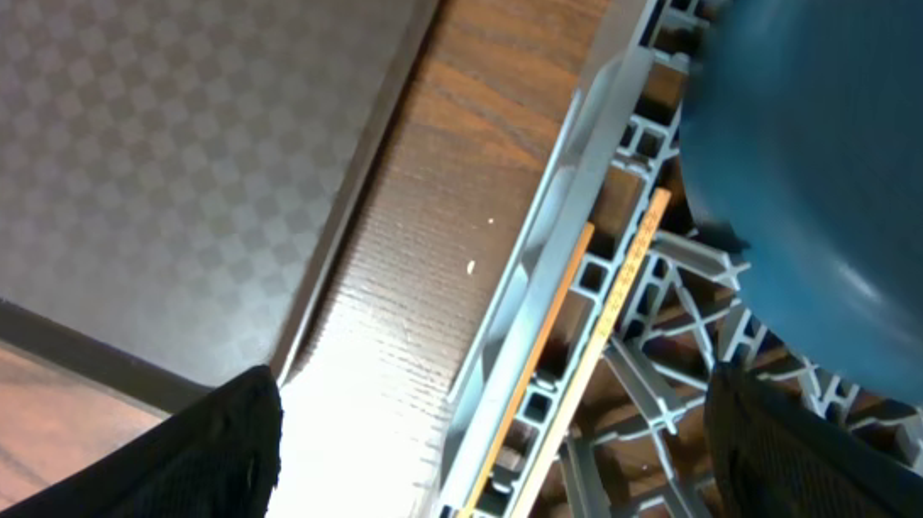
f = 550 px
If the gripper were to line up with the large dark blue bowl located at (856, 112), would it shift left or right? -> Right, I think.
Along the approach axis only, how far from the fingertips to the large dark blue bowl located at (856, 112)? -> I'd say 9.2 cm.
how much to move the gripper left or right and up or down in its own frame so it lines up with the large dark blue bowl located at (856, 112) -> Go 11.4 cm right and 2.9 cm up.
